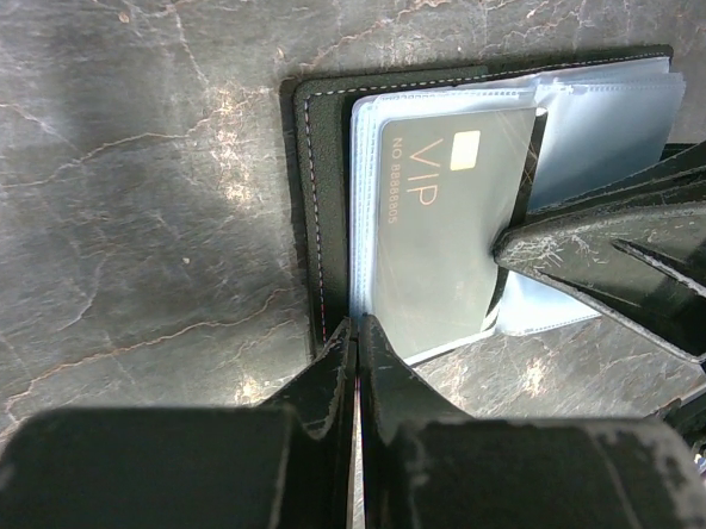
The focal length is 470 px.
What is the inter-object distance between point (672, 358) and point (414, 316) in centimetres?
26.4

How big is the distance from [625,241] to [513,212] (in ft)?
0.117

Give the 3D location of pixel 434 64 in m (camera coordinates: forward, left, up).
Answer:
(0.132, -0.023, 0.057)

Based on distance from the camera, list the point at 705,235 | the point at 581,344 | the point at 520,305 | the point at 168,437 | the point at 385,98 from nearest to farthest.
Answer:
1. the point at 168,437
2. the point at 385,98
3. the point at 705,235
4. the point at 520,305
5. the point at 581,344

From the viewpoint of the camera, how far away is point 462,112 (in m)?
0.129

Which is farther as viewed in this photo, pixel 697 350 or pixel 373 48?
pixel 697 350

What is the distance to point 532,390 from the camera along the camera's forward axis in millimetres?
235

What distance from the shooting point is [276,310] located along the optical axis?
0.138m

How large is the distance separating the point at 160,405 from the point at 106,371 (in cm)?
2.0

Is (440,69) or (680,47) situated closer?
(440,69)

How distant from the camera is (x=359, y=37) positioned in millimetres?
118

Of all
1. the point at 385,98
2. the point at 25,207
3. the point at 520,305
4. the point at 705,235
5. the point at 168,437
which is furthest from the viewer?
the point at 520,305

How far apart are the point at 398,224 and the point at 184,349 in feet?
0.229

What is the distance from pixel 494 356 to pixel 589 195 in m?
0.085

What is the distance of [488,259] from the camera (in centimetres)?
16.1

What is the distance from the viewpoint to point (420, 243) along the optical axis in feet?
0.475

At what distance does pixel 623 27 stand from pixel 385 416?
170 millimetres

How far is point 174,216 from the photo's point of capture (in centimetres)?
11.3

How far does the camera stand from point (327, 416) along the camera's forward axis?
0.075 meters

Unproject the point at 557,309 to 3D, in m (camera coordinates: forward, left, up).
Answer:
(0.191, -0.085, -0.019)

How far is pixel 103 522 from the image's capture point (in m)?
0.029

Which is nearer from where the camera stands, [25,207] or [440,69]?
[25,207]

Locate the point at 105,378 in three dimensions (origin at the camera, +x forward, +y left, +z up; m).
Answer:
(0.120, 0.063, -0.029)
